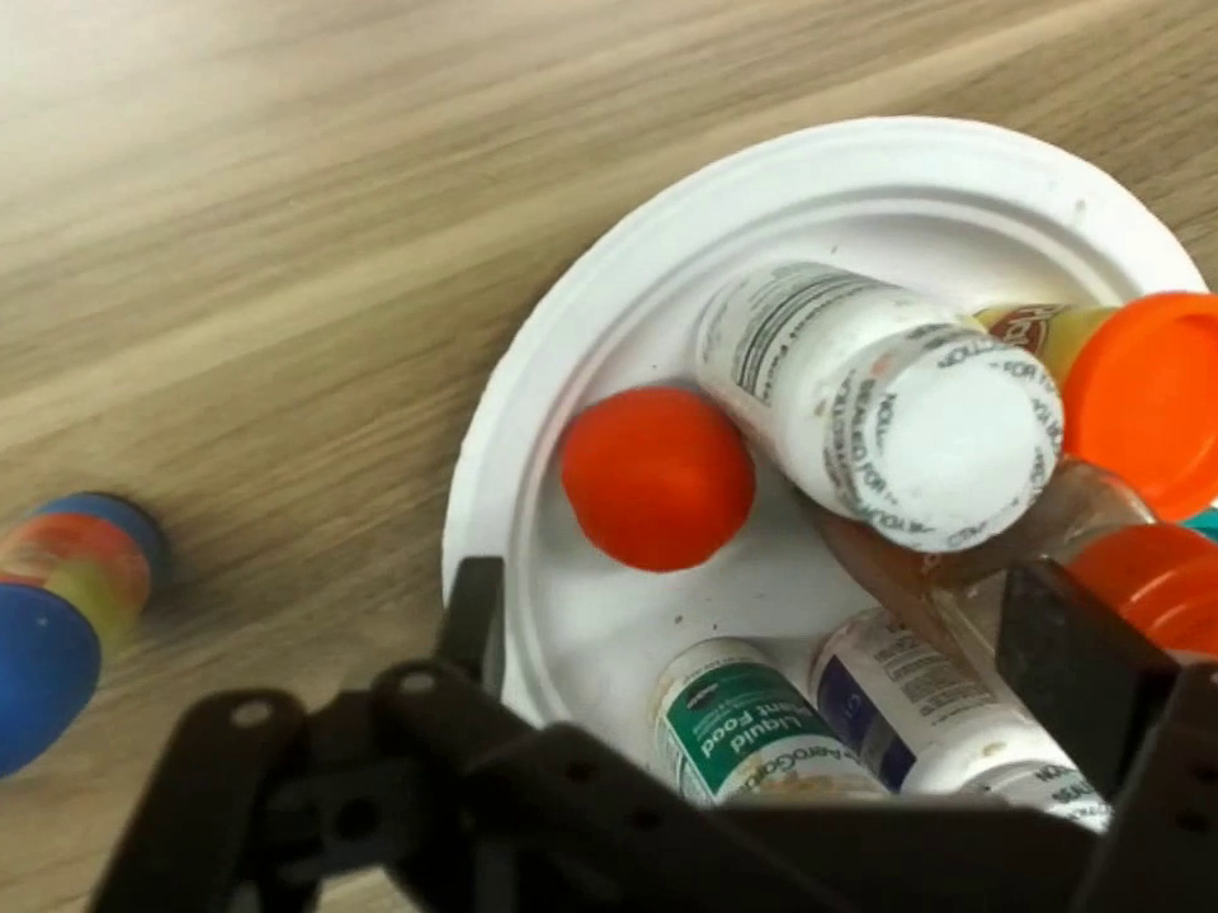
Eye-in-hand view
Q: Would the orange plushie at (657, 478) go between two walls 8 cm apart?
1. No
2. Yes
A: 2
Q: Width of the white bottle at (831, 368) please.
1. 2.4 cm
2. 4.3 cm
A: 2
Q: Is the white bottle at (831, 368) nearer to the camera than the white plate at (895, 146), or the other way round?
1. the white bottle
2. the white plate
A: 1
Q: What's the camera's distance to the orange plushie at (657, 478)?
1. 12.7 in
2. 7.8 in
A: 2
